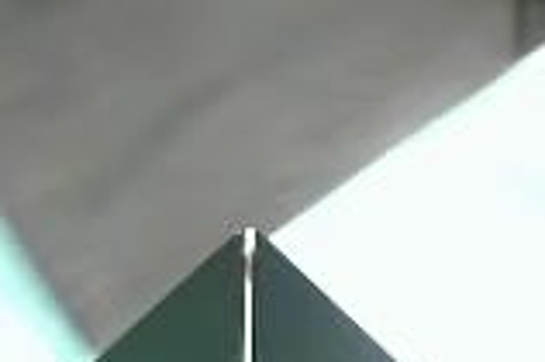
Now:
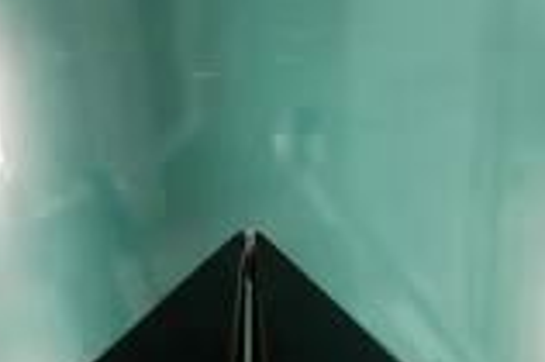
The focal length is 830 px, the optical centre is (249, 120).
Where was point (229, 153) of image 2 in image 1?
out of view
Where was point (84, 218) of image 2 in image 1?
out of view
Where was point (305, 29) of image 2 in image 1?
out of view
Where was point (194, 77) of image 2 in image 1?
out of view
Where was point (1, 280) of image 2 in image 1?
out of view
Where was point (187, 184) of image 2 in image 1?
out of view
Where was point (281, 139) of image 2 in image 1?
out of view
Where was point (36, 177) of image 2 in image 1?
out of view
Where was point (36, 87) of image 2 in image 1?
out of view
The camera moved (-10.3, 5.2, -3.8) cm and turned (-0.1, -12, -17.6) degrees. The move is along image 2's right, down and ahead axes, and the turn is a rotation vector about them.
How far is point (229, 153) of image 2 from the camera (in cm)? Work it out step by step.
In image 1: out of view, so can't triangulate
Depth by eye ~ 33.8 cm
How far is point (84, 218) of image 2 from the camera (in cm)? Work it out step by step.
In image 1: out of view, so can't triangulate
Depth by eye ~ 33.3 cm
